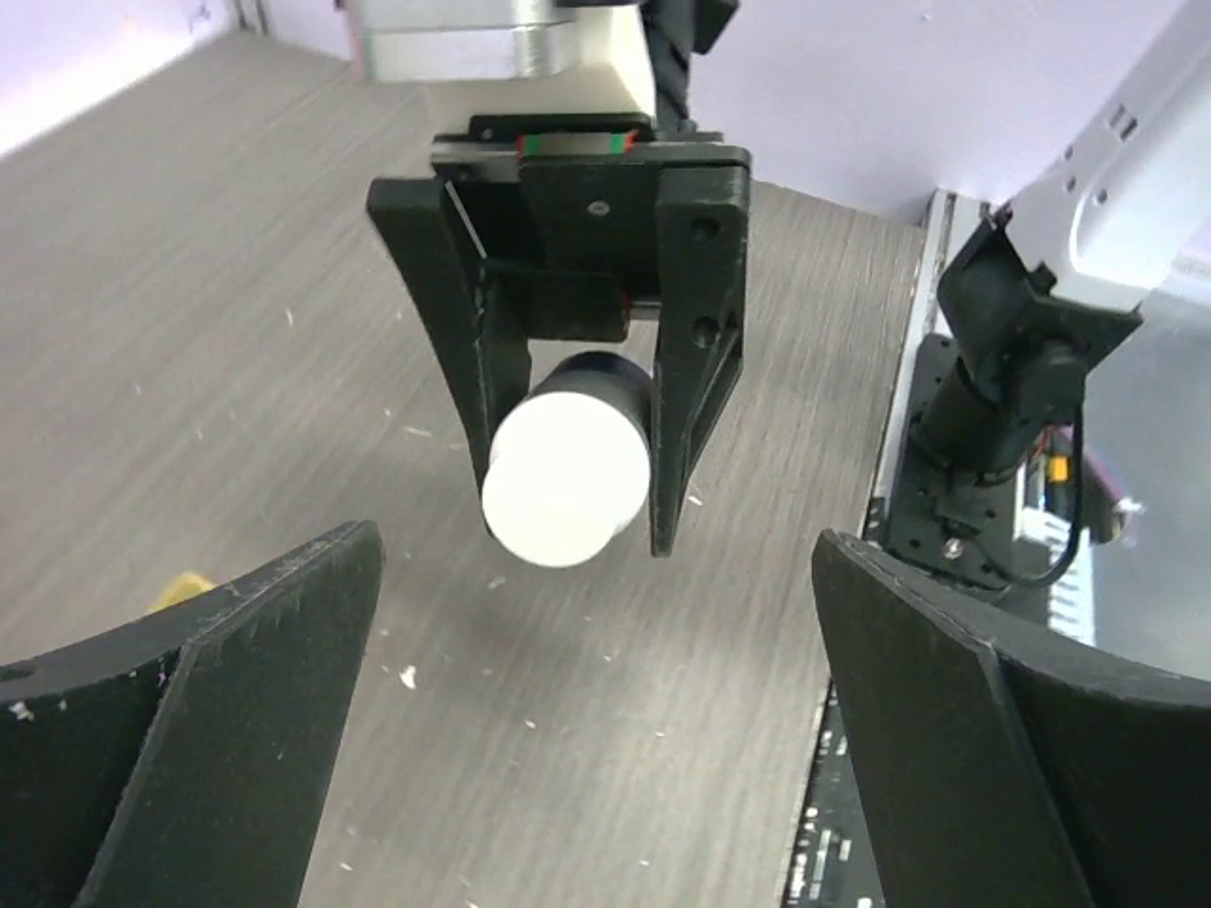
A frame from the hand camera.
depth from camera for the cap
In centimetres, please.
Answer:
20.2 centimetres
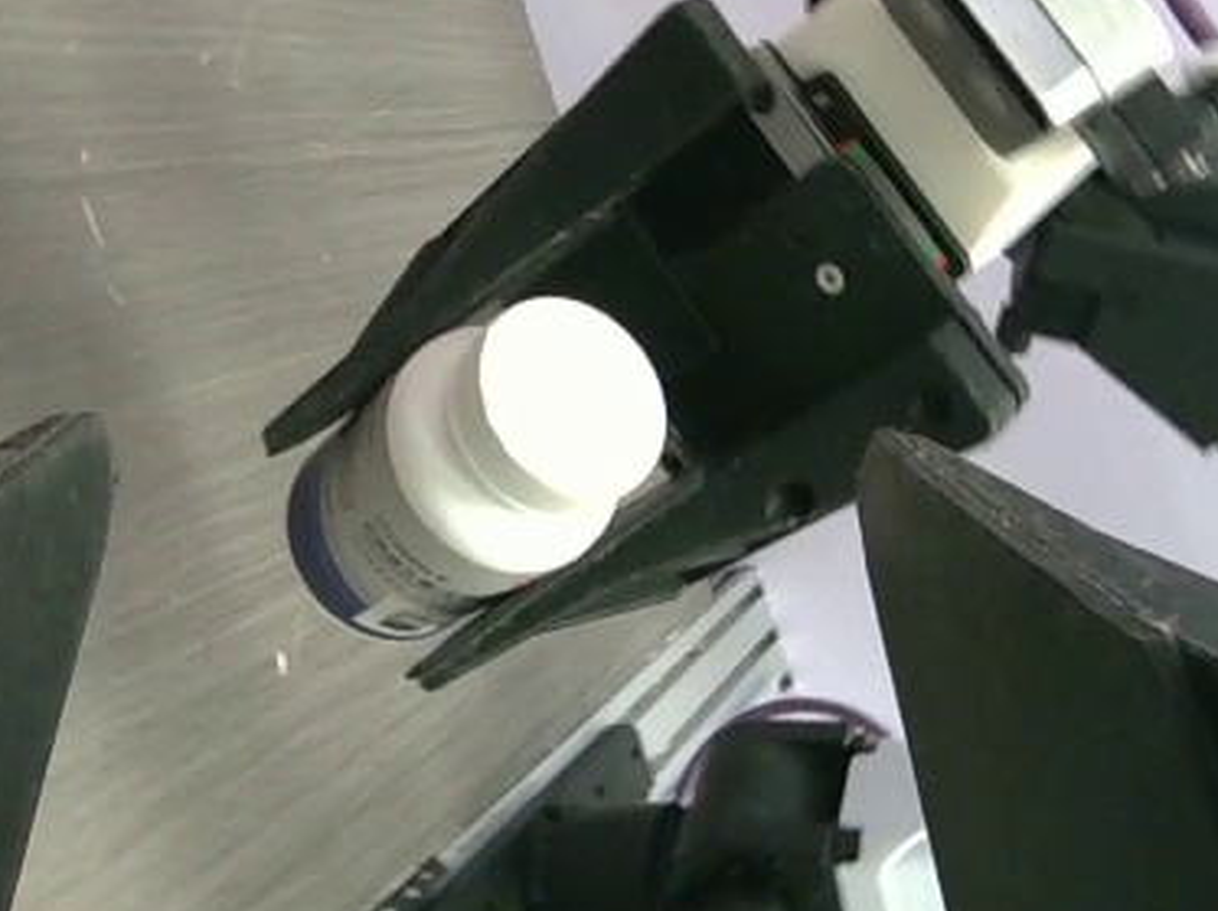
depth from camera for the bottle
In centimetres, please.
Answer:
22.1 centimetres
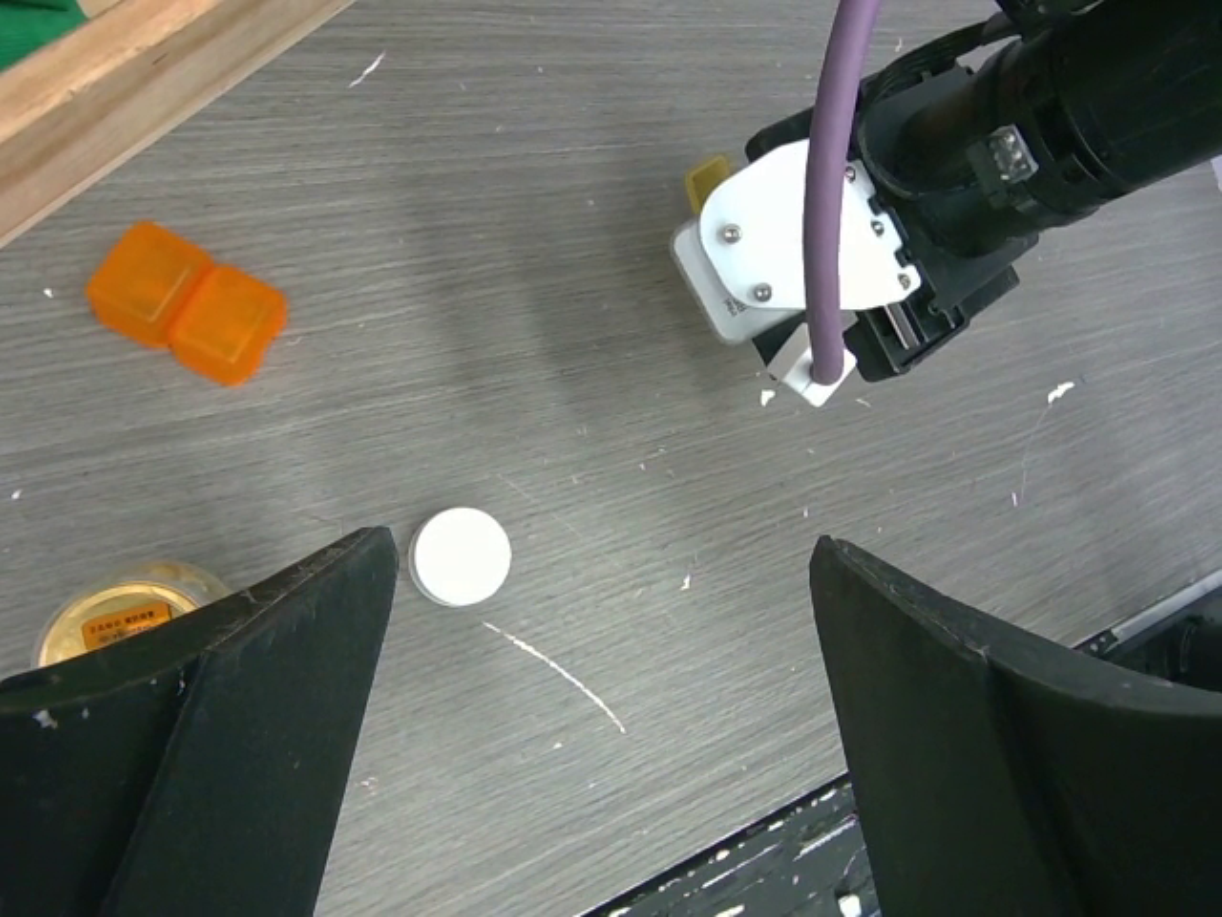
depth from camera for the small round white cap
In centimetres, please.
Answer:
29.8 centimetres
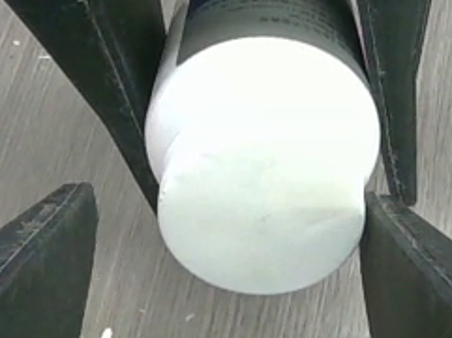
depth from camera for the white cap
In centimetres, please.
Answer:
13.2 centimetres
